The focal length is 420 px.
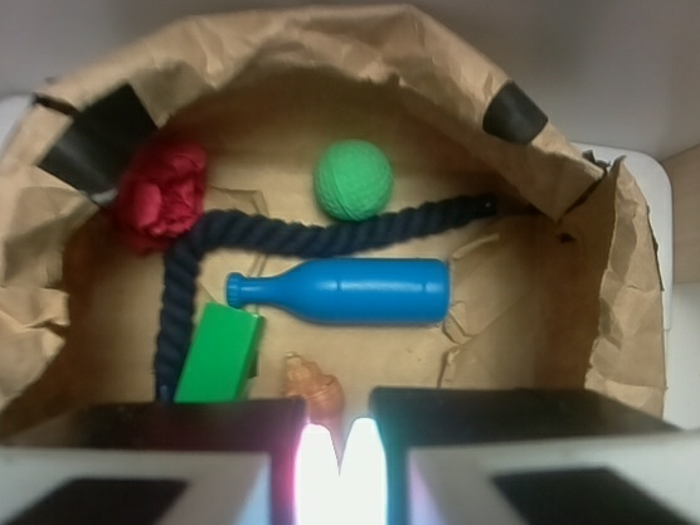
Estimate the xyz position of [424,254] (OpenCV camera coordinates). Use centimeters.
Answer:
(4.1, -0.4, 22.8)

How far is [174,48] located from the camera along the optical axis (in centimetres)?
13.2

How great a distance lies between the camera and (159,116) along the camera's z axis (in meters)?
0.140

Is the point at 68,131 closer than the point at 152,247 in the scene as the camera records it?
Yes

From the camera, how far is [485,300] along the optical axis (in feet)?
0.756

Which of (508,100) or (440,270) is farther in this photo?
(440,270)

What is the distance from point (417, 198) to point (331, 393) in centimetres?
11.2

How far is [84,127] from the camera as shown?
12.3cm

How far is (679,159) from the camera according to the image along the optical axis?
0.792 ft

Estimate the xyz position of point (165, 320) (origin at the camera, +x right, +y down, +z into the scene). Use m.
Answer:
(-0.091, 0.028, 0.199)

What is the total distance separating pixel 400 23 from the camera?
0.143m

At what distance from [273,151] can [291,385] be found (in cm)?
12.1

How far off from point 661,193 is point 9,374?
1.062ft

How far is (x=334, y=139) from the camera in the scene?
21.2 cm

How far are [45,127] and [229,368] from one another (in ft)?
0.411

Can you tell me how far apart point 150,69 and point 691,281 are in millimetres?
286

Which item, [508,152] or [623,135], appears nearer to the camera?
[508,152]

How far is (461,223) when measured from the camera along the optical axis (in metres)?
0.226

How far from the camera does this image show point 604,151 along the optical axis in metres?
0.247

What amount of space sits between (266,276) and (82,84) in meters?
0.123

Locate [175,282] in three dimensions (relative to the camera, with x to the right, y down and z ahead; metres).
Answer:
(-0.086, 0.010, 0.200)
